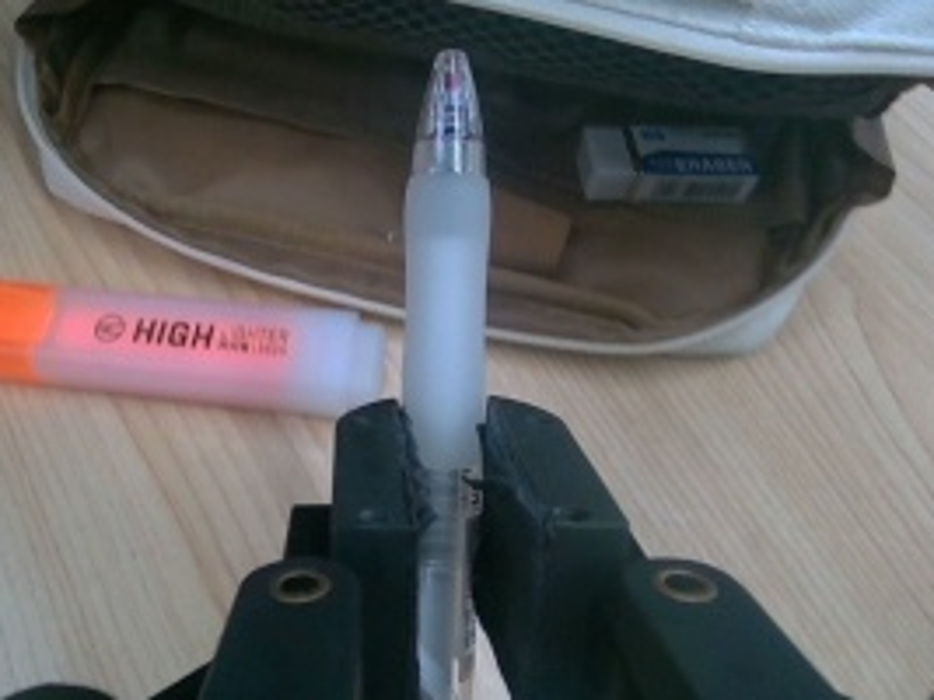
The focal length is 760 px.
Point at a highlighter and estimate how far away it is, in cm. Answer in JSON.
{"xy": [180, 348], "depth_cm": 17.5}
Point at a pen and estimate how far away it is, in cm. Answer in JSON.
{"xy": [453, 288], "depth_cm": 9.6}
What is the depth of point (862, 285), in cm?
19.9
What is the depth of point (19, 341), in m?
0.178
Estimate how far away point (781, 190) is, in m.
0.195
